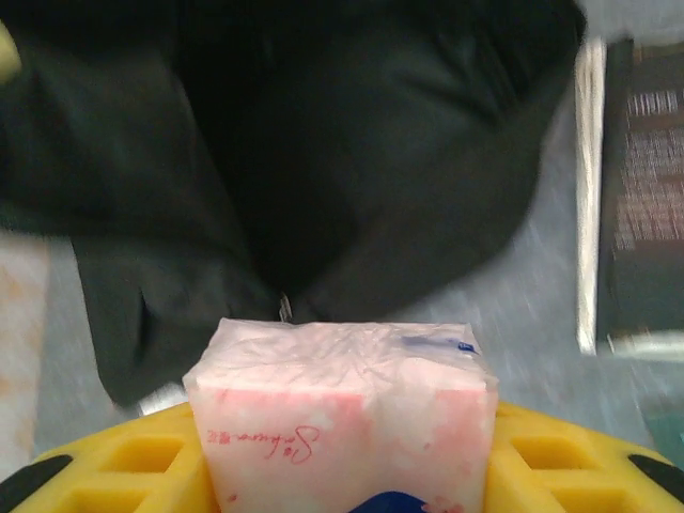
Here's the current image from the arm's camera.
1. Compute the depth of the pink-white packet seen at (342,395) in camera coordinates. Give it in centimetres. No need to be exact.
Somewhere near 6 centimetres.
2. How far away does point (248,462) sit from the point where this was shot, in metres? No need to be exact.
That's 0.06 metres.
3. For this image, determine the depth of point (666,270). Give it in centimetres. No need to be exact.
I'd estimate 26 centimetres.
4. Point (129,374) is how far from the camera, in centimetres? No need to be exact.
35 centimetres, roughly.
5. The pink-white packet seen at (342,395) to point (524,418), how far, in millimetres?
My estimate is 38 millimetres.
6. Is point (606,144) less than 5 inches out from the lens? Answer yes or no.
no
